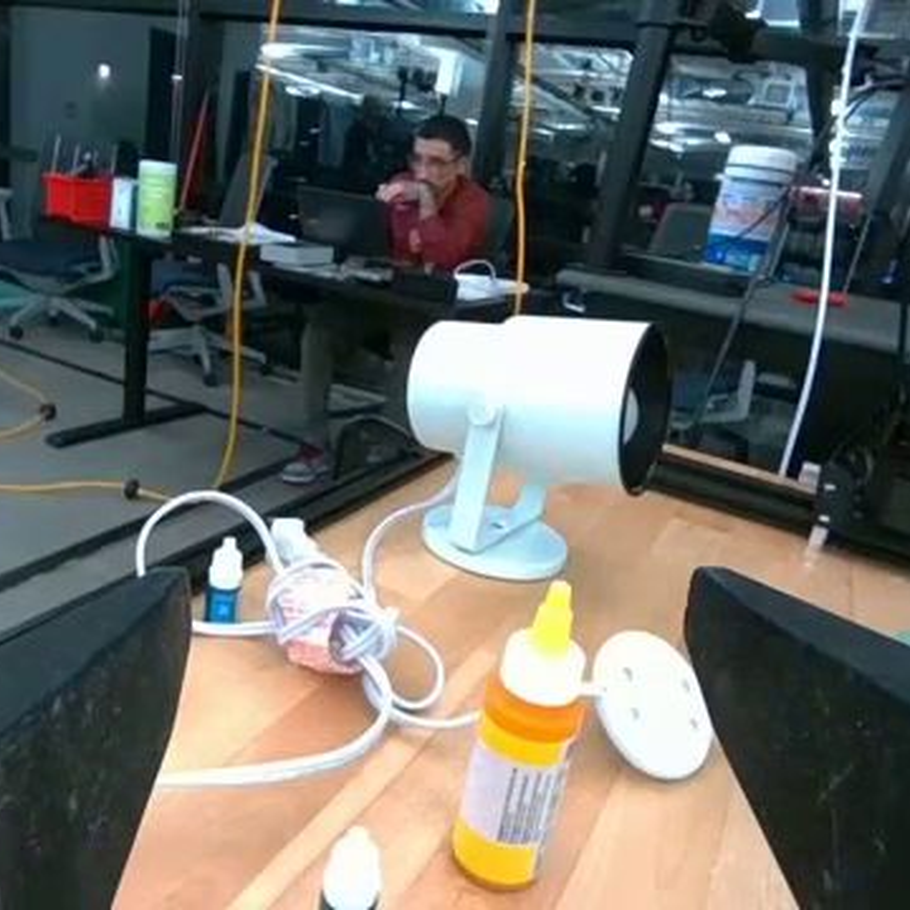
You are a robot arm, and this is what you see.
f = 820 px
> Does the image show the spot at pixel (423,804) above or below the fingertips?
Below.
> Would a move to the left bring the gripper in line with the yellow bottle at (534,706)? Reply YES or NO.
NO.
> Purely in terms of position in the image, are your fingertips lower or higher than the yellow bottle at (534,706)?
Higher.
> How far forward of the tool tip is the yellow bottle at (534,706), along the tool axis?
About 14.0 centimetres.
